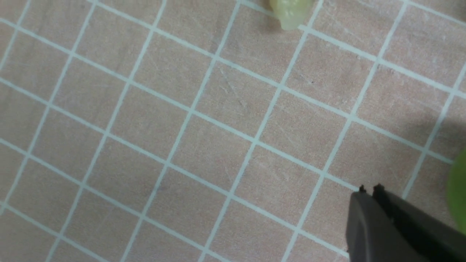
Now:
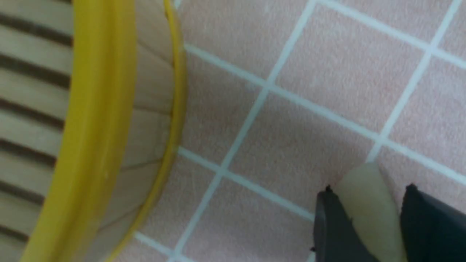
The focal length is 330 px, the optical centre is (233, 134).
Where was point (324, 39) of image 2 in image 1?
out of view
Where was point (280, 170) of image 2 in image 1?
out of view
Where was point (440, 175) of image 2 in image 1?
out of view
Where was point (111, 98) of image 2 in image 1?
out of view
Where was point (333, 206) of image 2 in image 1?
on the gripper
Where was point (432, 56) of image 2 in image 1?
out of view
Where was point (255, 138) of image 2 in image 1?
out of view
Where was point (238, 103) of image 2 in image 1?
out of view
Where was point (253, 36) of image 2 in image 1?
out of view
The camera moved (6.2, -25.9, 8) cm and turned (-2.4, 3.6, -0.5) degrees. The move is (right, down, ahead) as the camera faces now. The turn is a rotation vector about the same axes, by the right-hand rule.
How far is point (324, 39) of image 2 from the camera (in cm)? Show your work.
Same point in image 1: out of view, so can't triangulate
Depth ≈ 13.1 cm
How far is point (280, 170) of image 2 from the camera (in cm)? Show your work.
Same point in image 1: out of view, so can't triangulate
Depth ≈ 13.3 cm
